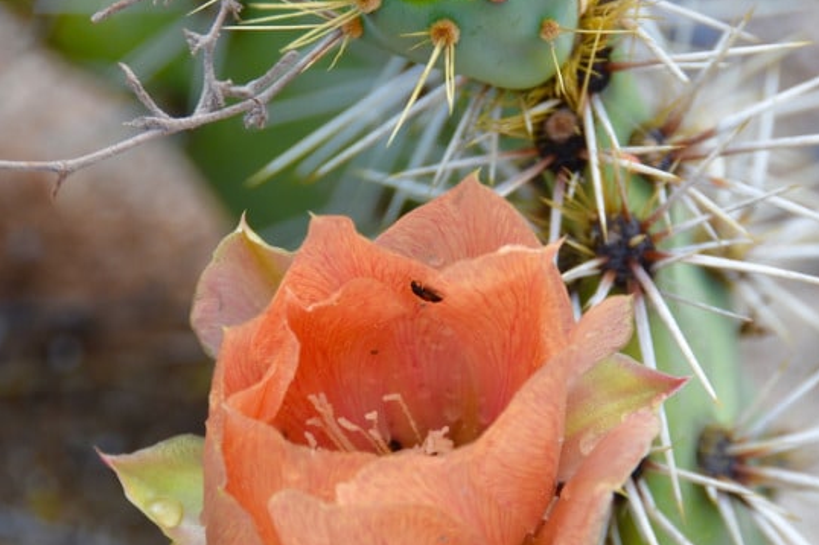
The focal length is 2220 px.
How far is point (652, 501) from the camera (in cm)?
30.5
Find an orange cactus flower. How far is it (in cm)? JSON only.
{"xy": [401, 452], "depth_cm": 25.7}
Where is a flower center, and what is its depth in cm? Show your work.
Location: (370, 430)
Opposite edges: (306, 422), (454, 442)
Apparent span = √((454 − 306)² + (442 − 422)²) = 149 px
Actual span ≈ 1.8 cm
Distance = focal length × actual span ÷ apparent span = 2220 × 1.8 ÷ 149 = 26.8 cm
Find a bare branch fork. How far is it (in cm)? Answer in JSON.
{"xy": [146, 125], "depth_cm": 26.1}
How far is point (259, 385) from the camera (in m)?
0.25
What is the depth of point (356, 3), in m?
0.28
